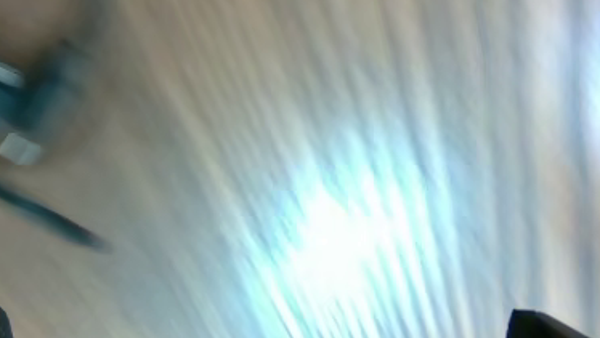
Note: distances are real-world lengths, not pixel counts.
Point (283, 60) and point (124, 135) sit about 64 mm from each other.
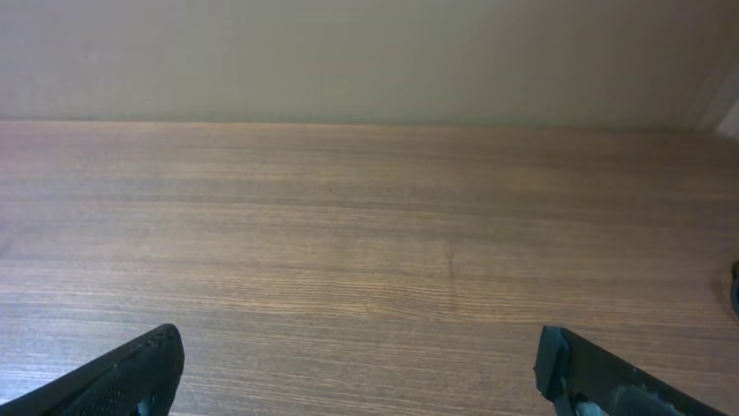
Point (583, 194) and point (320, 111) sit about 409 mm from each other.
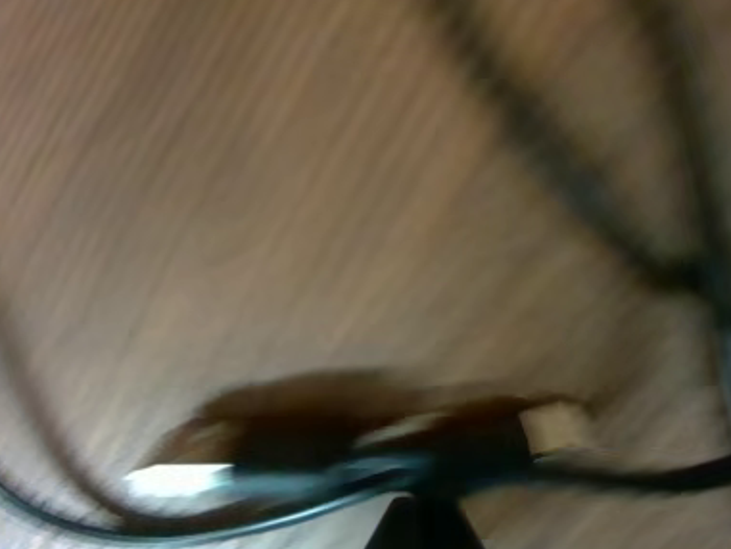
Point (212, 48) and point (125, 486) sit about 74 mm from each other.
